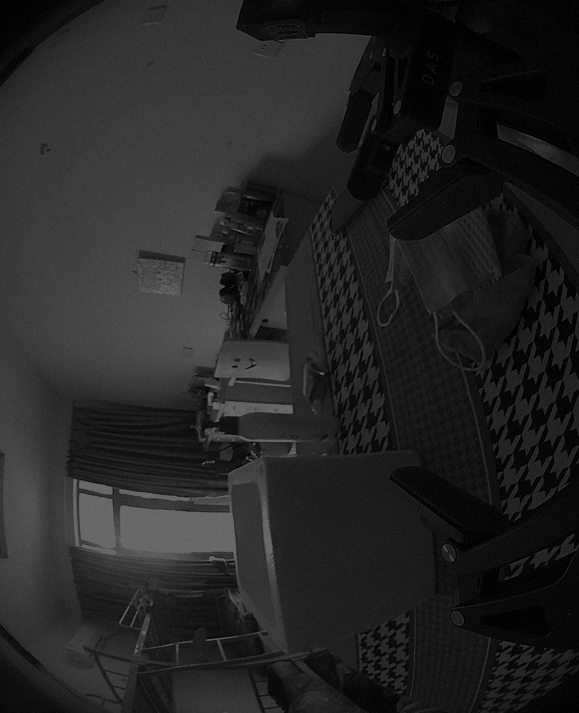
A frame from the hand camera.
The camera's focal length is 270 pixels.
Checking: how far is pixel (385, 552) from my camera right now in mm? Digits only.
182

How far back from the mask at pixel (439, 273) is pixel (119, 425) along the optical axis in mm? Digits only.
2846

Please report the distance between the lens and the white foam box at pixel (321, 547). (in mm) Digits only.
167

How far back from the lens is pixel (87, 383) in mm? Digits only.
2563

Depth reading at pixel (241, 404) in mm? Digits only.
1934

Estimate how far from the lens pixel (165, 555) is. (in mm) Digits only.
2462

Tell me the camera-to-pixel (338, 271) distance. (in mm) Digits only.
468

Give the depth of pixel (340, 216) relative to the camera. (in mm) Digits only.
452

